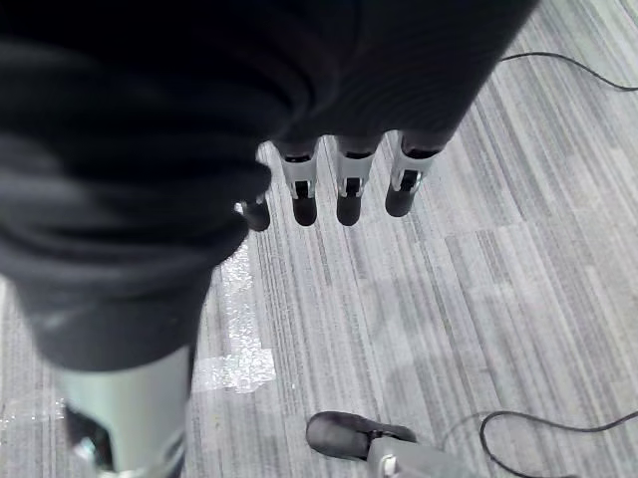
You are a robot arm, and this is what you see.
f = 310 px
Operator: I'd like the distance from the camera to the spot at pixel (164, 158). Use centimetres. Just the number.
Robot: 5.2
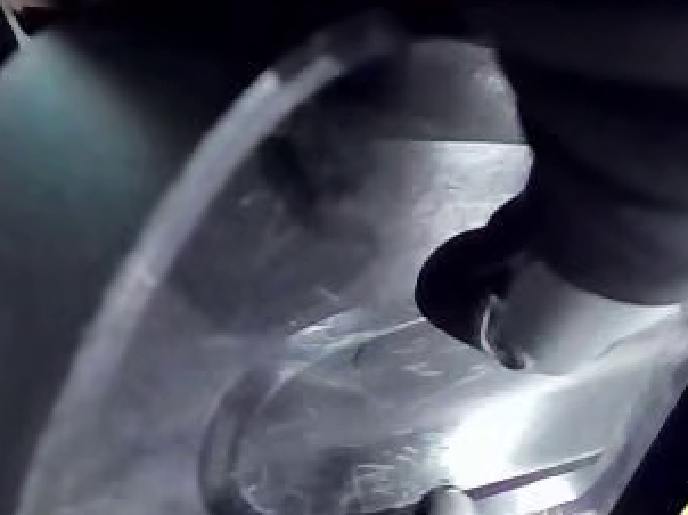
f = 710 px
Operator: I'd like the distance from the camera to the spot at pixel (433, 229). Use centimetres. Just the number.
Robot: 14.2
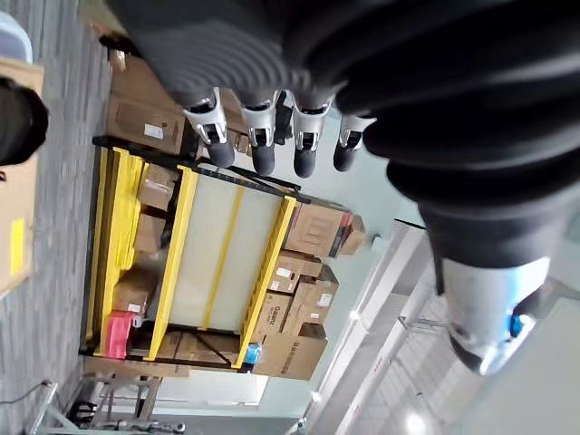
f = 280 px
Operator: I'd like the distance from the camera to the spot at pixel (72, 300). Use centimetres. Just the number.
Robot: 188.9
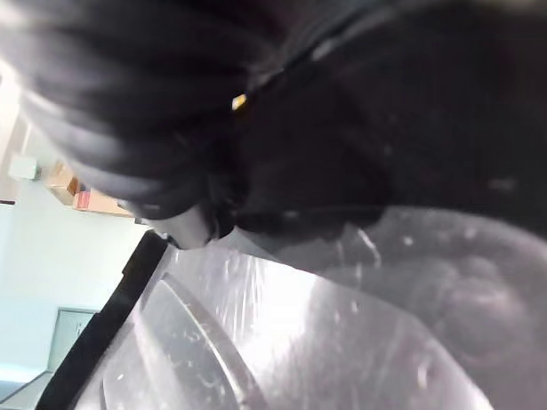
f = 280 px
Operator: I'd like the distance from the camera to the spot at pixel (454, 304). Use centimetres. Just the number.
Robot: 6.6
